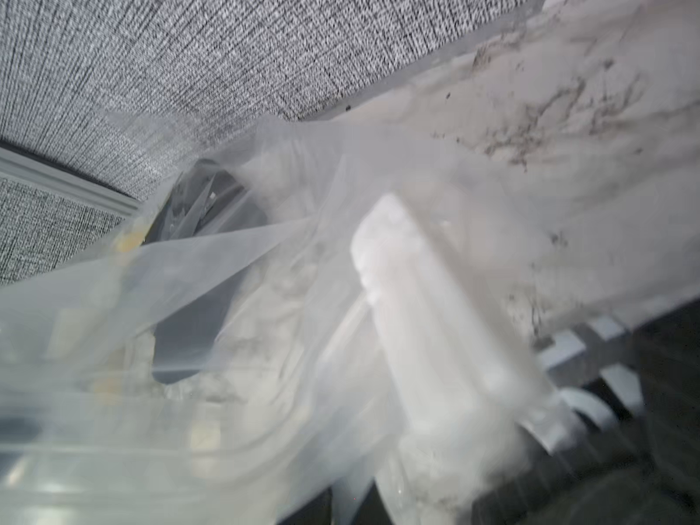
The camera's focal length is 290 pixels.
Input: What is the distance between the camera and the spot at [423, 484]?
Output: 18.4 cm or so.
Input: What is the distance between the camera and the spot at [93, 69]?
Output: Around 31.7 cm.
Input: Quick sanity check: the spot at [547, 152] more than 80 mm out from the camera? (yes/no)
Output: yes
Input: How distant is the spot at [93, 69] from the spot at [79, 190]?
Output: Somewhere around 37.6 cm.
